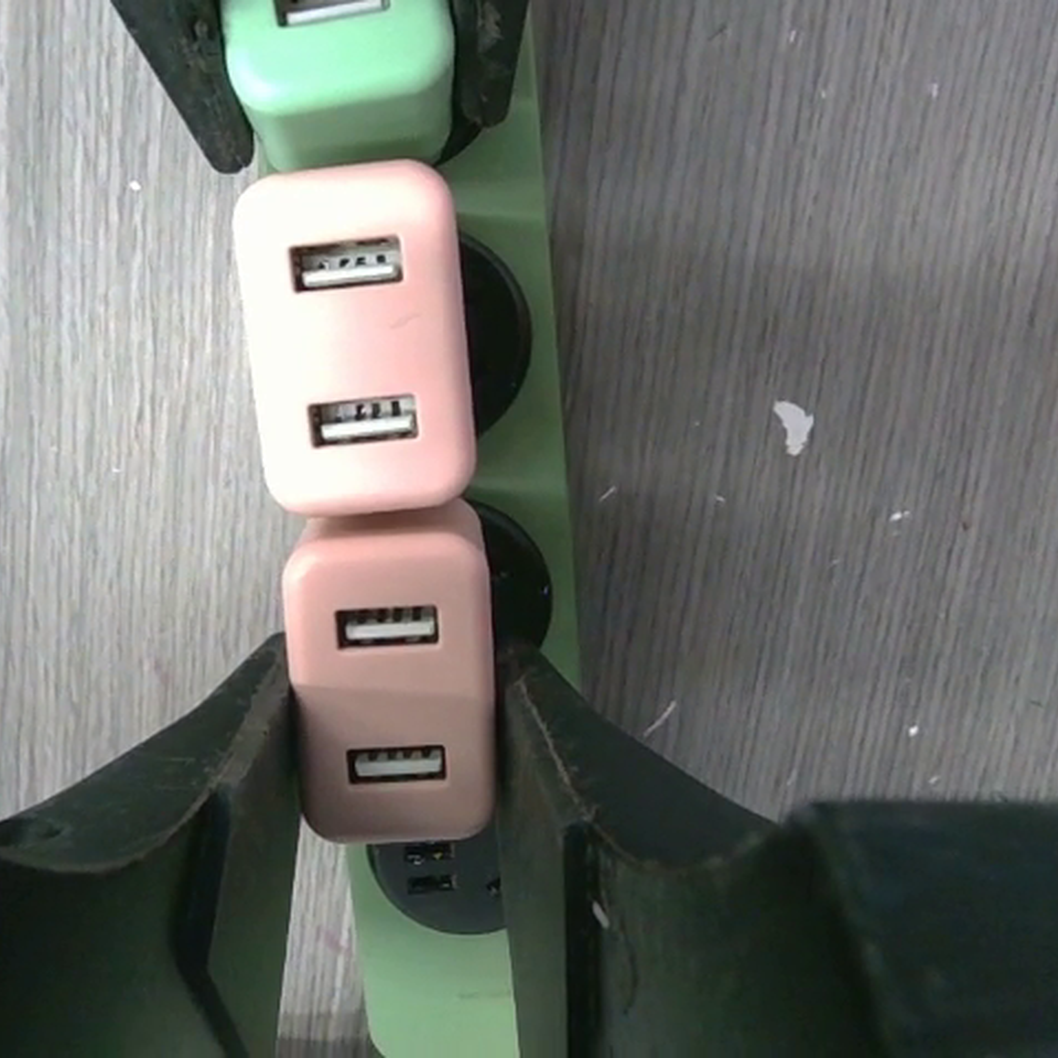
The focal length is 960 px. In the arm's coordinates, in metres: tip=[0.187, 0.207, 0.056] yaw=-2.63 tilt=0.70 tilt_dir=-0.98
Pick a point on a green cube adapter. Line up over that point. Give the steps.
Green cube adapter: at (338, 65)
Where the gripper would land: (394, 656)
Error right in the picture ≈ -0.004 m
Error up in the picture ≈ 0.077 m
Picture right, in the arm's axes = (cos(yaw), sin(yaw)) = (cos(-2.63), sin(-2.63)) = (-0.872, -0.490)
Picture up, in the arm's axes = (-sin(yaw), cos(yaw)) = (0.490, -0.872)
Move = error right × picture right + error up × picture up = -0.004 × (-0.872, -0.490) + 0.077 × (0.490, -0.872) = (0.041, -0.065) m
Target = tip + move = (0.187, 0.207) + (0.041, -0.065) = (0.228, 0.142) m
Distance to move = √(0.041² + (-0.065)²) = 0.077 m
Lined up before the move (within 0.02 m)? 0.077 ≥ 0.02, so no
